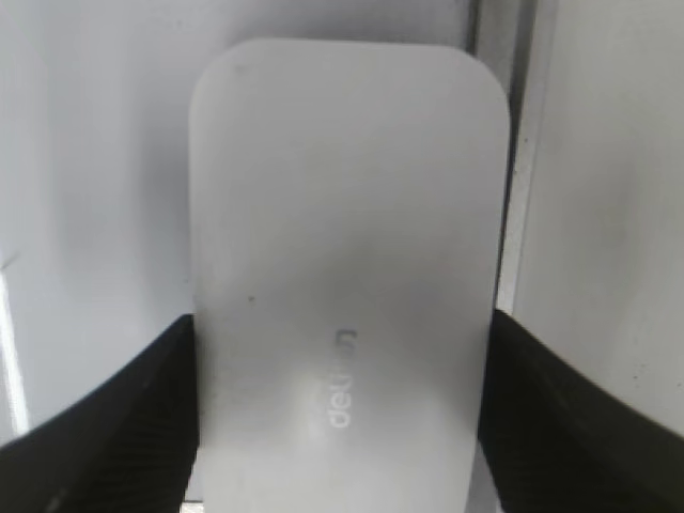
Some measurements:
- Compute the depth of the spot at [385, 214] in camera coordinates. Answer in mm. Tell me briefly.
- The spot at [385, 214] appears at a camera distance of 99 mm.
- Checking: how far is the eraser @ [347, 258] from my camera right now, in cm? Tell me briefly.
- Measured from the camera, the eraser @ [347, 258] is 10.0 cm away.
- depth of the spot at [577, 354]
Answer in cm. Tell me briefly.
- The z-distance from the camera to the spot at [577, 354] is 15.2 cm.
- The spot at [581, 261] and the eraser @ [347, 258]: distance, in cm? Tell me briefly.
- The distance from the spot at [581, 261] to the eraser @ [347, 258] is 7.7 cm.
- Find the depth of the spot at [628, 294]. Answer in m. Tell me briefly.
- The spot at [628, 294] appears at a camera distance of 0.146 m.
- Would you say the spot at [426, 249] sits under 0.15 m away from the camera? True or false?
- true
